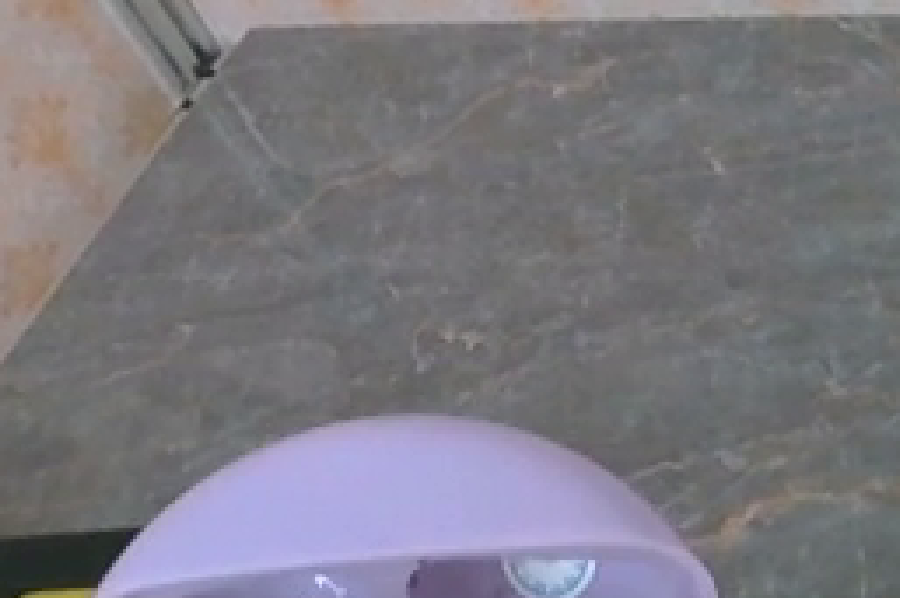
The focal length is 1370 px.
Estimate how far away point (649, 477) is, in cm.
53.4
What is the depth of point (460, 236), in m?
0.676
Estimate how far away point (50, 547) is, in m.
0.136
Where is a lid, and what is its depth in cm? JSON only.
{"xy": [365, 554], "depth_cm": 9.7}
